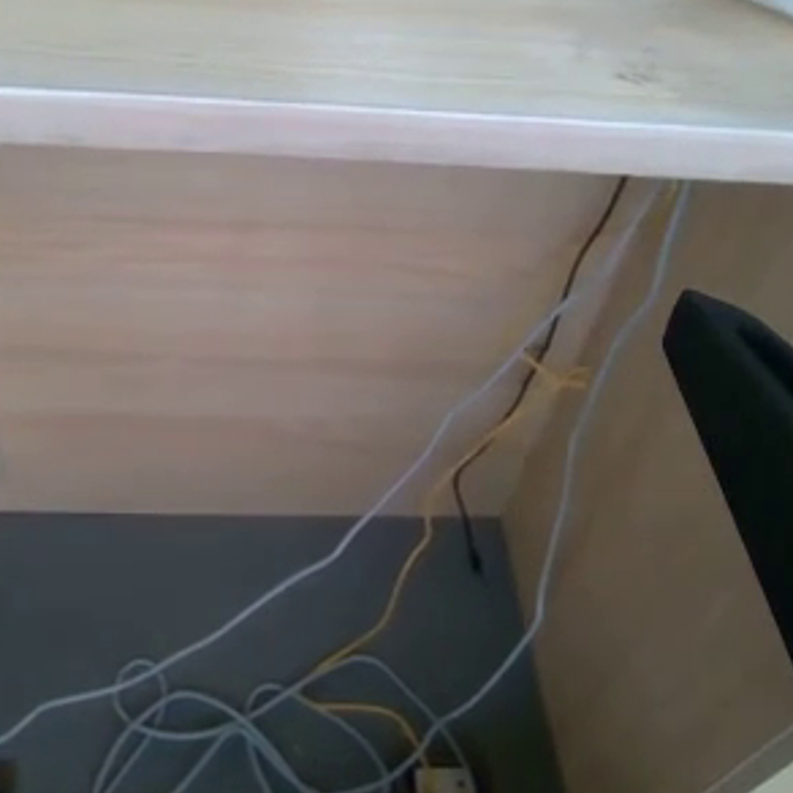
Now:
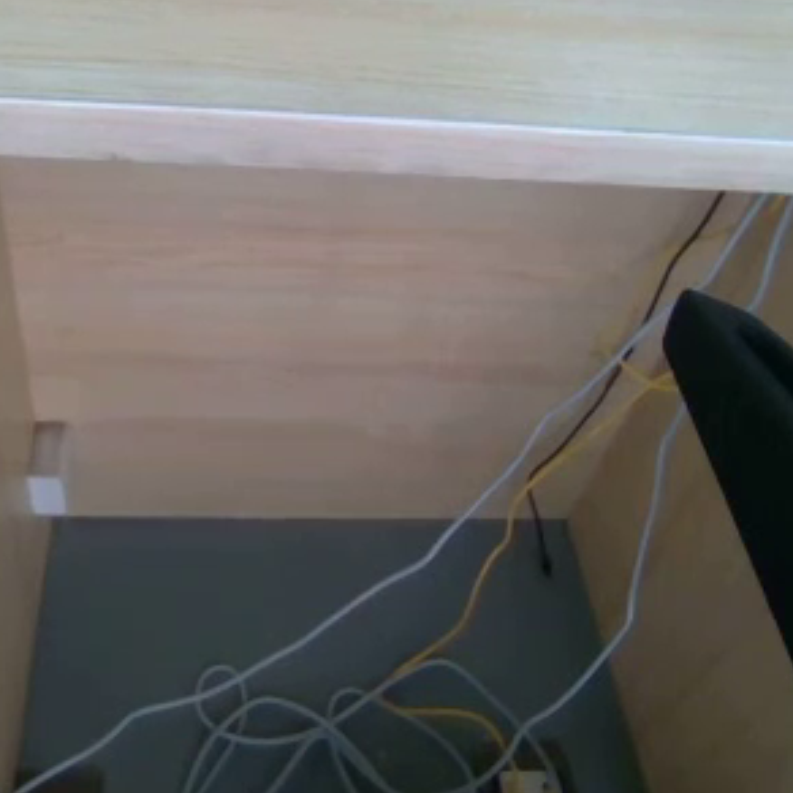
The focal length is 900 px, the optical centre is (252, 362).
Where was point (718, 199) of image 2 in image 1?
[616, 194]
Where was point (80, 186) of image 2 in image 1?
out of view
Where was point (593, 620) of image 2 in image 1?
[520, 617]
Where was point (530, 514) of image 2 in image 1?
[457, 511]
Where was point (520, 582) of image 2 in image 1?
[446, 579]
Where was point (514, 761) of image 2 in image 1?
[426, 757]
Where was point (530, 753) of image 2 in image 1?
[446, 749]
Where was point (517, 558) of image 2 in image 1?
[444, 554]
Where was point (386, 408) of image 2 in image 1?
[305, 403]
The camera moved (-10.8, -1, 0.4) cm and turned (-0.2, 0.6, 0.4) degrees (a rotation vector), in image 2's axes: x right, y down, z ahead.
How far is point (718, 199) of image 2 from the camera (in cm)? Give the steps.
Same point in image 1: (616, 194)
Lens distortion: small
Corrected for the turn = (616, 194) rotated by (0.2, -0.6, -0.4) degrees = (604, 189)
Disparity in x = 604 - 718 = -114 px
Pixels from centre = 604 - 252 = 352 px
Depth = (focal length · move right - pixels from centre · move ahead) / disparity = (900 · (-10.8) - 352 · 0.4) / (-114) = (-9720 - 140.8) / (-114) = -9860.8 / (-114) = 86.5 cm
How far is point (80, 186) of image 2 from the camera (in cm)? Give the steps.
Same point in image 1: out of view, so can't triangulate
Estimated depth ≈ 82.5 cm
